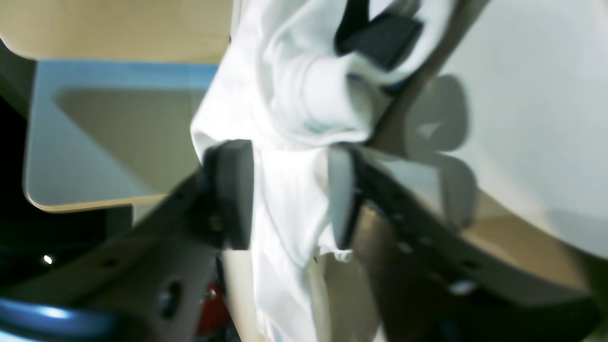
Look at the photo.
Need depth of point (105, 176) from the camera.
Relative to the camera, point (105, 176) sits at a depth of 589 millimetres.
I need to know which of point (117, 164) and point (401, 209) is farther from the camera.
Of point (117, 164) and point (401, 209), the camera is farther from point (117, 164).
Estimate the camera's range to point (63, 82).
Point (63, 82) appears at a camera distance of 600 millimetres.
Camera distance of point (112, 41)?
Relative to the camera, point (112, 41) sits at a depth of 544 millimetres.
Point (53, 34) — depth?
Looking through the camera, point (53, 34) is about 504 millimetres away.
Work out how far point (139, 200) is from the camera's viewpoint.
From the viewpoint of this photo, point (139, 200) is 605 millimetres away.
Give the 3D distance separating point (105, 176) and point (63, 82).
The actual distance between point (105, 176) and point (63, 82) is close to 245 millimetres.
